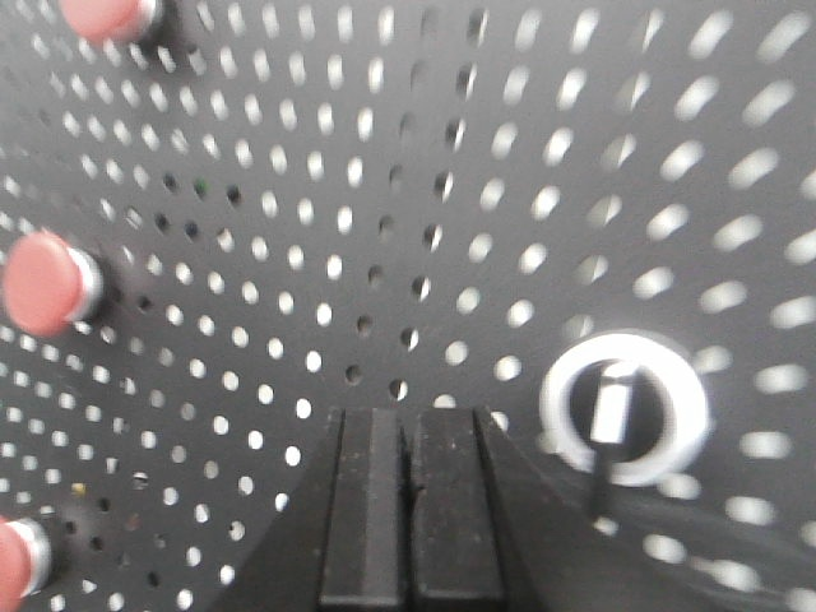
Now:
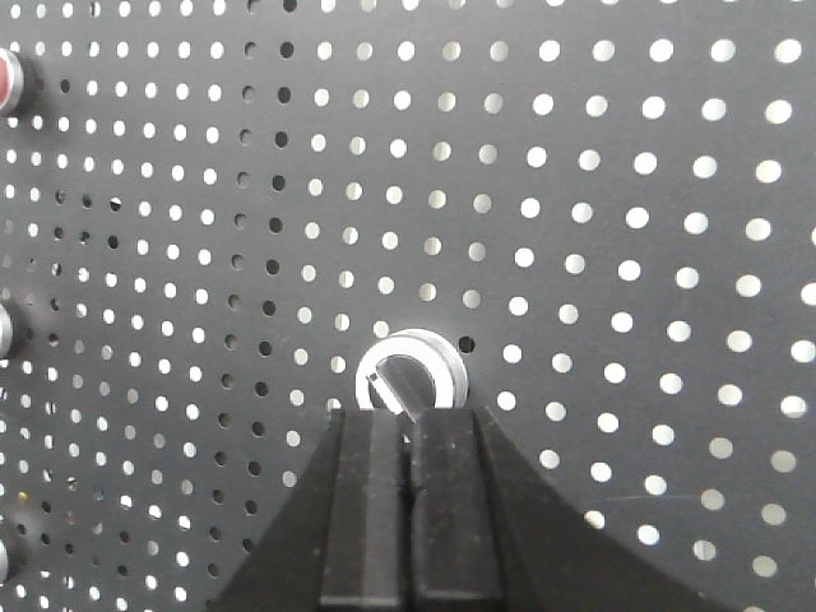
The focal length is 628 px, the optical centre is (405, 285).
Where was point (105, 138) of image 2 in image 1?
[244, 77]
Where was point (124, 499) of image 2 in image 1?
[200, 508]
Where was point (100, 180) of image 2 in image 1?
[230, 124]
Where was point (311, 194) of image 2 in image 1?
[499, 145]
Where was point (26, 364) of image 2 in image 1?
[107, 330]
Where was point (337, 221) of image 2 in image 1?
[532, 179]
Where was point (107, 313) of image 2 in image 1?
[214, 278]
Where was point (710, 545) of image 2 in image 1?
out of view
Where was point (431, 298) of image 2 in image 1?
[659, 289]
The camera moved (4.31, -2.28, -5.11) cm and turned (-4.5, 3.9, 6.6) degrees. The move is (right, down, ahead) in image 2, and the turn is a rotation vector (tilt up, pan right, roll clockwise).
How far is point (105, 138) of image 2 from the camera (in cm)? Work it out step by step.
In image 1: (244, 77)
Lens distortion: small
Without the rotation = (244, 77) rotated by (4.5, -3.9, -6.6) degrees = (165, 39)
Parallax in y = 39 - 138 = -99 px
Pixels from centre = 39 - 285 = -246 px
Depth = (focal length × move down - pixels from centre × move ahead) / parallax = (628 × (-2.28) - (-246) × (-5.11)) / (-99) = (-1431.84 - 1257.06) / (-99) = -2688.9 / (-99) = 27.2 cm
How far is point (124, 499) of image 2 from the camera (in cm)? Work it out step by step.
In image 1: (200, 508)
Lens distortion: small
Without the rotation = (200, 508) rotated by (4.5, -3.9, -6.6) degrees = (182, 483)
Parallax in x = 182 - 124 = 58 px
Pixels from centre = 182 - 405 = -223 px
Depth = (focal length × move right - pixels from centre × move ahead) / parallax = (628 × 4.31 - (-223) × (-5.11)) / 58 = (2706.68 - 1139.53) / 58 = 1567.15 / 58 = 27.0 cm
